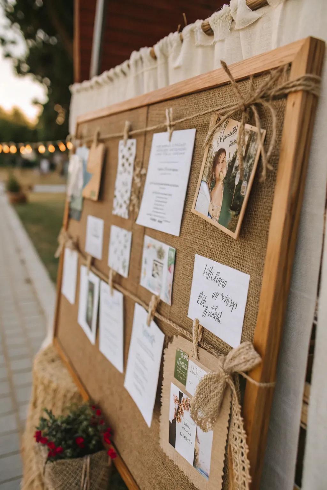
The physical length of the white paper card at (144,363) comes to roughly 19.6 cm.
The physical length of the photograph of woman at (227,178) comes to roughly 14.2 cm.
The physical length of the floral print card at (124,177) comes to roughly 14.5 cm.
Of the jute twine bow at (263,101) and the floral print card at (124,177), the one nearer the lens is the jute twine bow.
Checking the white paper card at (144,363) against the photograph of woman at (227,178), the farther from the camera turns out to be the white paper card.
